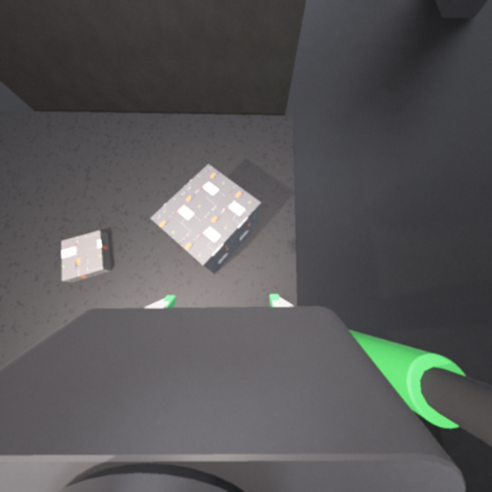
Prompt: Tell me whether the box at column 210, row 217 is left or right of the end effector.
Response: left

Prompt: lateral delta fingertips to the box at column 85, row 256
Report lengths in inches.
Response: left 10.5

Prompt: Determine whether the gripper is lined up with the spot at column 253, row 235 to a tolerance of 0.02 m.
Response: no

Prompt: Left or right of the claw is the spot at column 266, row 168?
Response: right

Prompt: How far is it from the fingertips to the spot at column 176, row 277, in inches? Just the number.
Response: 8.1

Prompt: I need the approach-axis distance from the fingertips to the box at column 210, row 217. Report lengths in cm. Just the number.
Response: 13.3

